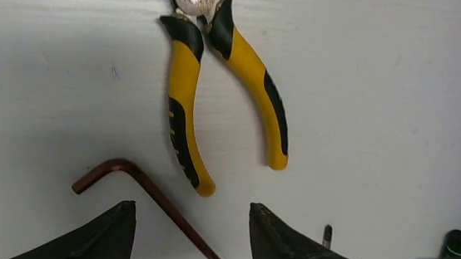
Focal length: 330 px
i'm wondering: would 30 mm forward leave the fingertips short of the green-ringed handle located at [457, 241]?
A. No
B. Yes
B
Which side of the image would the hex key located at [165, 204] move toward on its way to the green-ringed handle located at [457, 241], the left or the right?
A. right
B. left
A
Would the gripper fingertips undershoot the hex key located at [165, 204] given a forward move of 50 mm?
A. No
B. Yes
A
